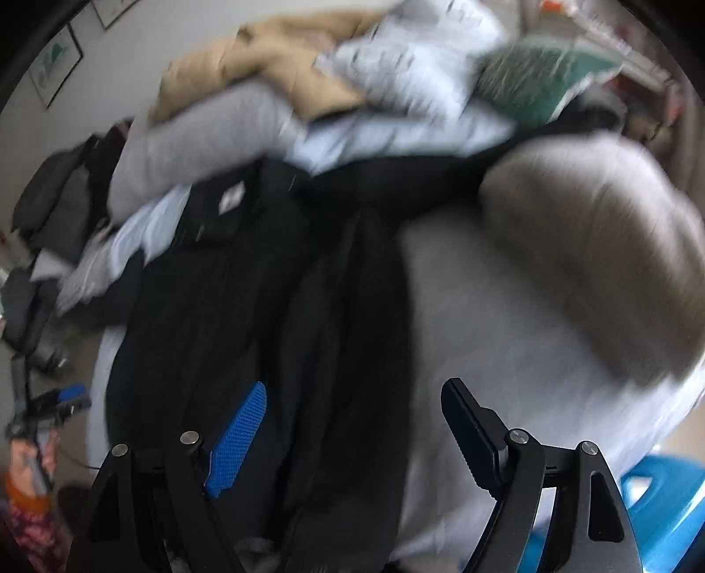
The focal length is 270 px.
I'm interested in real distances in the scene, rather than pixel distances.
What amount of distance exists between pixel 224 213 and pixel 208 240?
6.6 cm

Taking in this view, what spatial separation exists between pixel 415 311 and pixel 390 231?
11.8cm

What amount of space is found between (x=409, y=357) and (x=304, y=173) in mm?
349

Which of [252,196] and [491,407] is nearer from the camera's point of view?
[491,407]

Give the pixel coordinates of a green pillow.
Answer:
(542,79)

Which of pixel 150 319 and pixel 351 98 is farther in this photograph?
pixel 351 98

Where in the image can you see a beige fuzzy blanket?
(595,256)

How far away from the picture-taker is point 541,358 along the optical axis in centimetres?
19.2

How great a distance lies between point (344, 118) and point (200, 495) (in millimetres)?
736

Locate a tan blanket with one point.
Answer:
(247,66)

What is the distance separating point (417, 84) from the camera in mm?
448

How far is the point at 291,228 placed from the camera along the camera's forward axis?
38.5 centimetres

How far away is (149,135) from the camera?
0.526 metres

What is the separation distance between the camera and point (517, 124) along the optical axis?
0.400 metres

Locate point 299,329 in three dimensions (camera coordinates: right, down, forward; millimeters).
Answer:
(-63, 29, 307)

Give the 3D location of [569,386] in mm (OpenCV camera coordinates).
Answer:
(184, 70, 170)

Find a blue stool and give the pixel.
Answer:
(661, 498)

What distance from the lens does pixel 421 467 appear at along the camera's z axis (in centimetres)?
19.6

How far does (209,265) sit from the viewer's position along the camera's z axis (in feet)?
1.337

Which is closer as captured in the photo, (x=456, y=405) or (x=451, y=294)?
(x=456, y=405)

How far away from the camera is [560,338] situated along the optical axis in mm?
191
